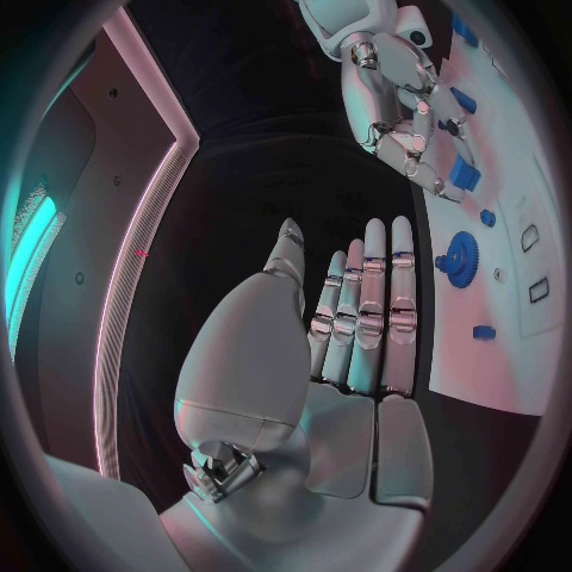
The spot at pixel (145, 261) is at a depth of 37 inches.
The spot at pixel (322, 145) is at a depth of 33 inches.
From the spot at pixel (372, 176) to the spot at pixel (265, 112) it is 42 inches.
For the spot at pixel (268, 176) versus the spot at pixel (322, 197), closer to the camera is the spot at pixel (322, 197).
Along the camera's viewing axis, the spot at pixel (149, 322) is 30 inches out.
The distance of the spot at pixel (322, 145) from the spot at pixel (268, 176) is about 14 inches.
